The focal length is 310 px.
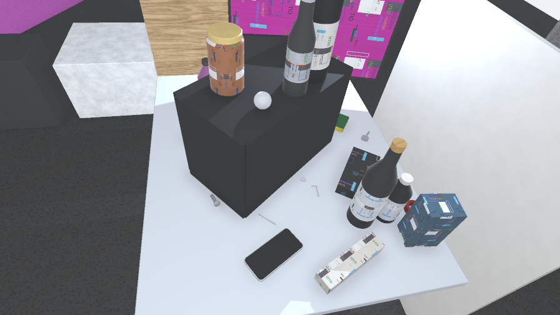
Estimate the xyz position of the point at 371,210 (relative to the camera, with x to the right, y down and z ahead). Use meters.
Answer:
(0.231, 0.133, 0.776)

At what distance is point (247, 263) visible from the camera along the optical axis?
0.746 m

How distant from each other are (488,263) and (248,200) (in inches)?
33.17

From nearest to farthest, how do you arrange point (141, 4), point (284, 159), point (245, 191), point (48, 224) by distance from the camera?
point (245, 191) → point (284, 159) → point (141, 4) → point (48, 224)

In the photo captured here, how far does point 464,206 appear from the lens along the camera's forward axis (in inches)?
43.32

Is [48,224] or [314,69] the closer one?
[314,69]

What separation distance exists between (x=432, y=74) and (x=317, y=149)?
0.593m

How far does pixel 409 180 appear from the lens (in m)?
0.757

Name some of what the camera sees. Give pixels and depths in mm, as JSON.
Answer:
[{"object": "box", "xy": [430, 219], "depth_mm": 713}, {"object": "bottle", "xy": [397, 199], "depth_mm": 780}, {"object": "ball", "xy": [262, 100], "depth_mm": 673}, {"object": "phone", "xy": [273, 254], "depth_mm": 766}]

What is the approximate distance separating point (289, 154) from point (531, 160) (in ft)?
2.191

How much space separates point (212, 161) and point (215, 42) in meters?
0.284

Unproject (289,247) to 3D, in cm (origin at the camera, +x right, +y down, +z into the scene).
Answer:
(2.3, 22.9, 78.2)

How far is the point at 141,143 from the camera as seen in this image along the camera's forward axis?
212.5 cm

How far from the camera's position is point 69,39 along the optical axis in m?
2.112

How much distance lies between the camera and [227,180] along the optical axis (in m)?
0.768

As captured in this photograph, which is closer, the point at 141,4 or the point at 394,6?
the point at 394,6

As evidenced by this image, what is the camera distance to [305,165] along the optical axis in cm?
97.9

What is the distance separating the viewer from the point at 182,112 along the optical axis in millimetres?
724
